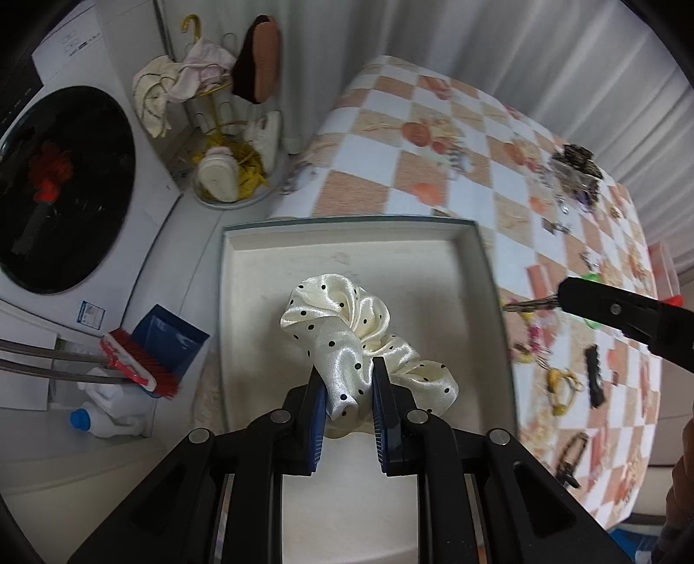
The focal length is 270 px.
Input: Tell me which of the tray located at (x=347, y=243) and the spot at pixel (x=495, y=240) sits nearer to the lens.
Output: the tray located at (x=347, y=243)
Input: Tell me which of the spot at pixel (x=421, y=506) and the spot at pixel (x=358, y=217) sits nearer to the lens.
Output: the spot at pixel (x=421, y=506)
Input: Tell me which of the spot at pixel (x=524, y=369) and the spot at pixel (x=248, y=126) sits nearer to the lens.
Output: the spot at pixel (x=524, y=369)
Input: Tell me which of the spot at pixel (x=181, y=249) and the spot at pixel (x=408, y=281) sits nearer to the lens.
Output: the spot at pixel (x=408, y=281)
